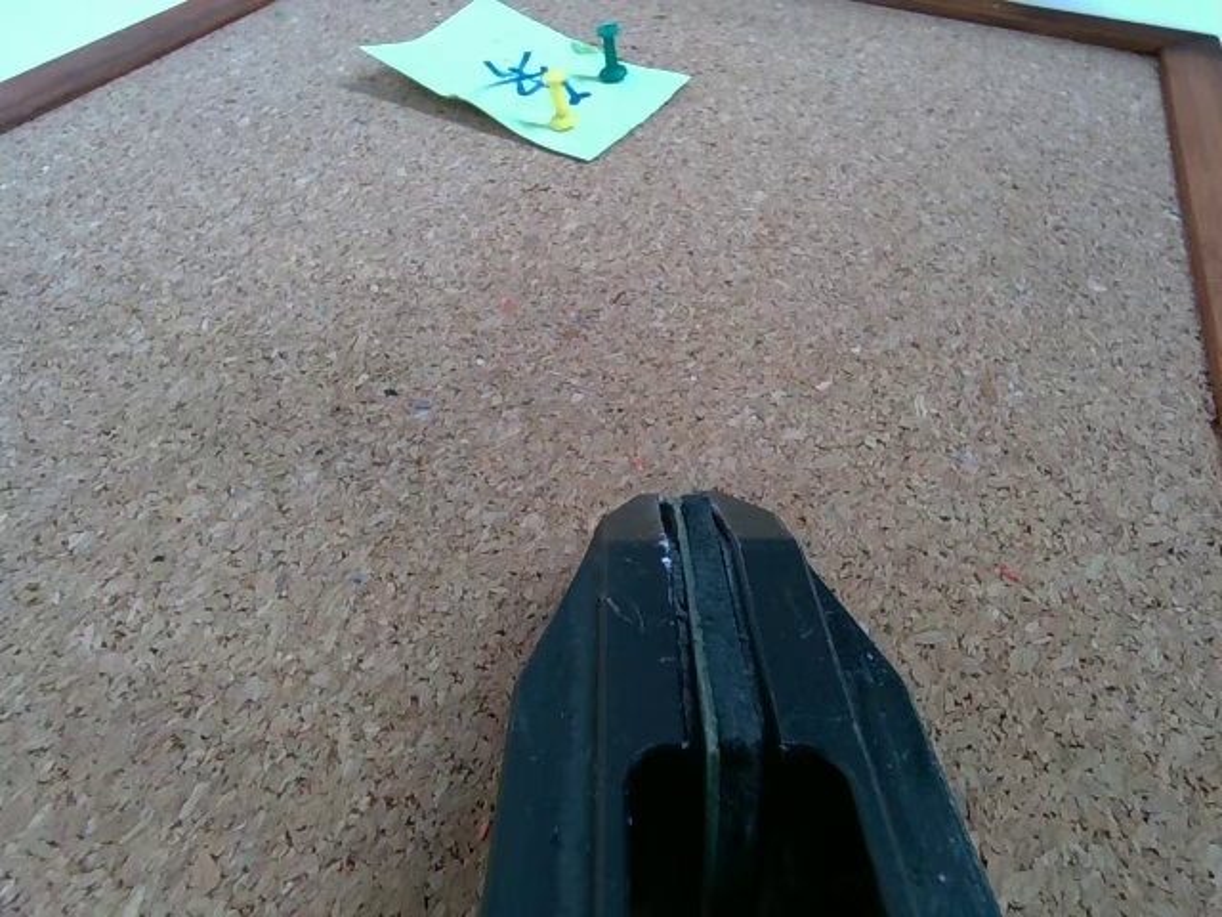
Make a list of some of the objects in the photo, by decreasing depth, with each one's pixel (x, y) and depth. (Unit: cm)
green sticky note: [491, 56], 20.7 cm
green push pin: [613, 71], 20.3 cm
yellow push pin: [564, 117], 19.0 cm

